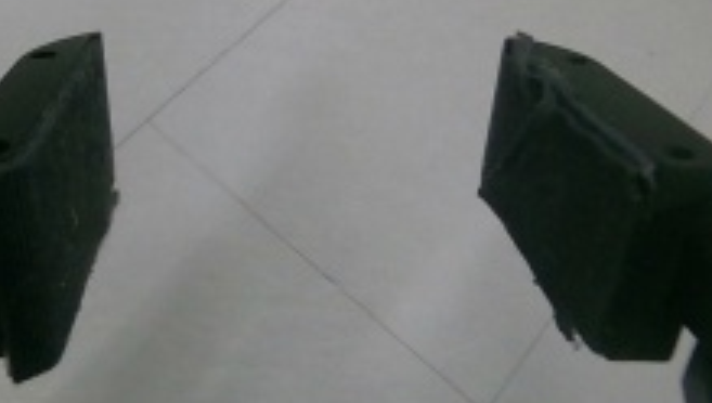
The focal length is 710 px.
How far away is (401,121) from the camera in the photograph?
6.49 inches

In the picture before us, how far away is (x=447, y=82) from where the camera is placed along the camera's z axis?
17.1cm

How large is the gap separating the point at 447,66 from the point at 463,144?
2.1cm

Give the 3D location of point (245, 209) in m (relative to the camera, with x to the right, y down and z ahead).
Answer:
(-0.024, 0.002, 0.150)

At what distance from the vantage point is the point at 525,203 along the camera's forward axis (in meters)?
0.105

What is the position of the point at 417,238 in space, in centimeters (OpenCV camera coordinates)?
(1.2, 0.8, 15.4)

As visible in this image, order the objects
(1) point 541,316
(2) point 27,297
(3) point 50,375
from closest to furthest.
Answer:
1. (2) point 27,297
2. (3) point 50,375
3. (1) point 541,316

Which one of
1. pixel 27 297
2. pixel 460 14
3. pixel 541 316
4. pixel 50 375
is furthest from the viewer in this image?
pixel 460 14

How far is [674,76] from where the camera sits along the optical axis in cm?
18.3

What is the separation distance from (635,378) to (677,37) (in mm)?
89

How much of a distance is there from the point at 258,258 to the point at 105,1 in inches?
2.97

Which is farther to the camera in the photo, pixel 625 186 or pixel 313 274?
pixel 313 274

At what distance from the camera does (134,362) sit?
0.438 feet

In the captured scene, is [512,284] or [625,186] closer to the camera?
[625,186]

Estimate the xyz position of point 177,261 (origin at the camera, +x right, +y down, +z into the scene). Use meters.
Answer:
(-0.037, 0.012, 0.143)

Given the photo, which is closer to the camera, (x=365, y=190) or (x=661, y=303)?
(x=661, y=303)

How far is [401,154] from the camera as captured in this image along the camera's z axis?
161 mm

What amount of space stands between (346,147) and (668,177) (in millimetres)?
87

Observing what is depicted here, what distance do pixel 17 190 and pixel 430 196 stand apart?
3.97 inches

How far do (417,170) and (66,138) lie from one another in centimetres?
9.0

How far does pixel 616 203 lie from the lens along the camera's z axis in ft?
0.281

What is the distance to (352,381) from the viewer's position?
0.140m

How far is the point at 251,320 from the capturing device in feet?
0.462
